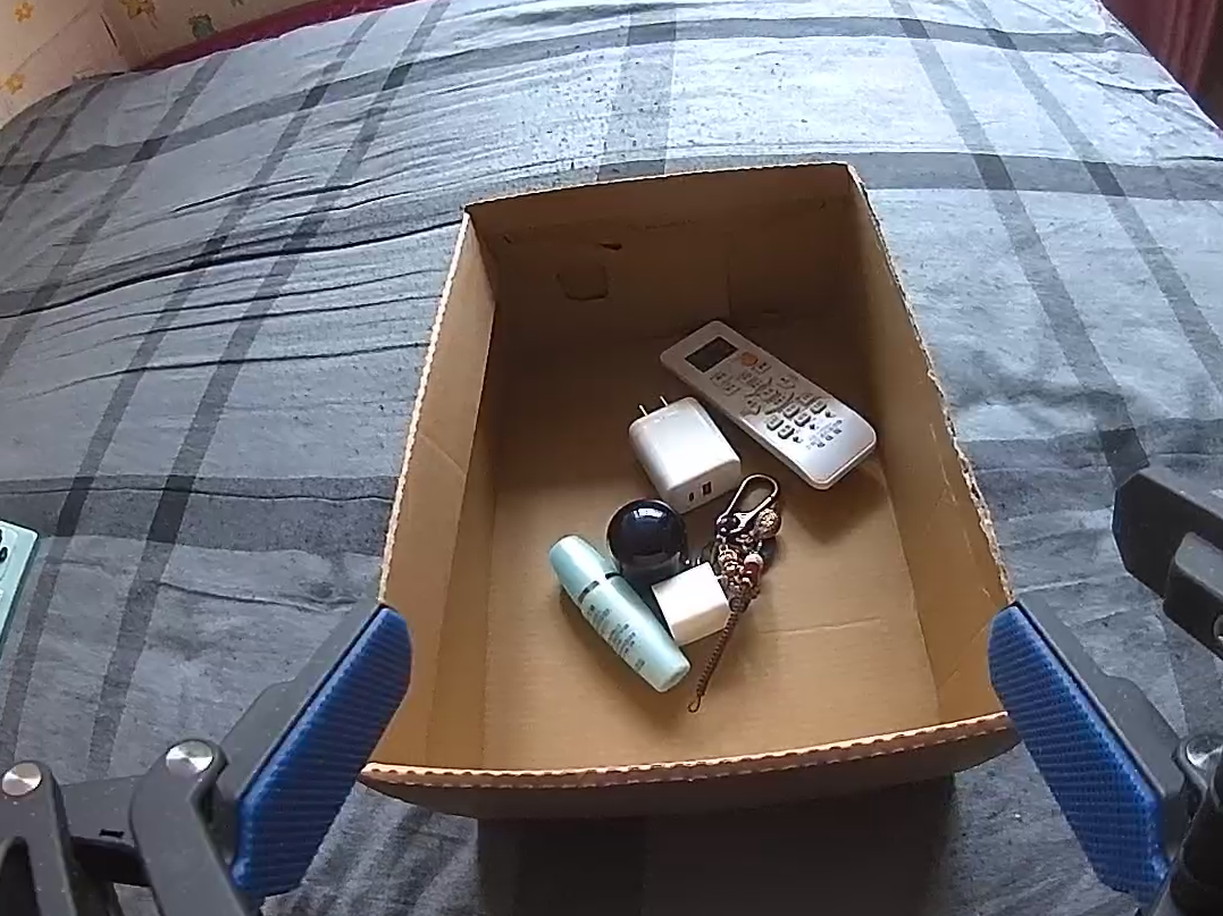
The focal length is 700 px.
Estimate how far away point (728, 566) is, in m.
0.315
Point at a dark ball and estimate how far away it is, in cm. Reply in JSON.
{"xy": [646, 536], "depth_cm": 31.5}
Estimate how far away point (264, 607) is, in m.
0.332
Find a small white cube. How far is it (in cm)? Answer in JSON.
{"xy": [687, 605], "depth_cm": 30.2}
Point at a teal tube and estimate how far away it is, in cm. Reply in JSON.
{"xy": [614, 625], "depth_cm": 30.1}
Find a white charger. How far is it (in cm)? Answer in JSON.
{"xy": [684, 458], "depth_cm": 35.0}
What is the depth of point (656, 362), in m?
0.427
